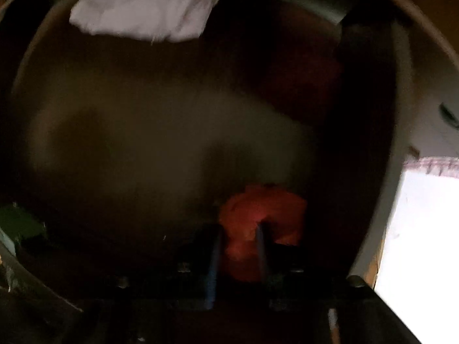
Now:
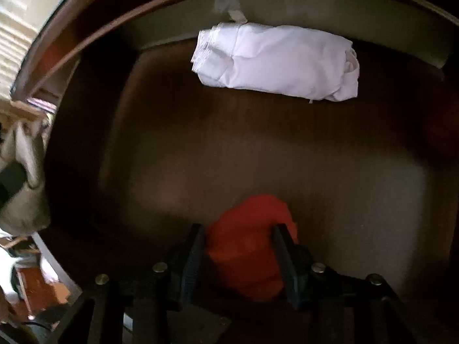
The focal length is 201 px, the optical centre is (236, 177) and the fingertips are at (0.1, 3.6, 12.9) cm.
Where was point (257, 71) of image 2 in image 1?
[116, 16]
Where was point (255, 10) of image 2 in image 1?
out of view
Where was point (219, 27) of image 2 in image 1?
out of view
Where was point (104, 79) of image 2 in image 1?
[20, 28]
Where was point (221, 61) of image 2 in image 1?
[92, 10]
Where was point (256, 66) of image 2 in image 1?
[117, 12]
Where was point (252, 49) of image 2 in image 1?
out of view
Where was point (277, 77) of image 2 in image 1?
[130, 20]
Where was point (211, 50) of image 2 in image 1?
[87, 1]
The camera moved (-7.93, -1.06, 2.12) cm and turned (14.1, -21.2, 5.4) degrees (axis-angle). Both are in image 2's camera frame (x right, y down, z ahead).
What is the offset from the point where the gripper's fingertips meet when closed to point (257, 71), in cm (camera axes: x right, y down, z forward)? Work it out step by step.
In image 1: (116, 16)
Lens distortion: too large to triangulate
Depth by eye ≈ 14.3 cm
Right of the camera ≈ 1.7 cm
Down from the camera ≈ -8.5 cm
Offset = (right, down, depth) − fingertips = (1.7, -8.5, 14.3) − (0.1, 3.6, 12.9) = (1.6, -12.1, 1.4) cm
Between the fingers? no
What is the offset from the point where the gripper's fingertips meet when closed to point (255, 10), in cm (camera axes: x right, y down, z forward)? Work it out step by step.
In image 1: out of view, so can't triangulate
Depth by eye ≈ 13.7 cm
Right of the camera ≈ 1.8 cm
Down from the camera ≈ -15.5 cm
Offset = (right, down, depth) − fingertips = (1.8, -15.5, 13.7) − (0.1, 3.6, 12.9) = (1.7, -19.1, 0.8) cm
Between the fingers? no
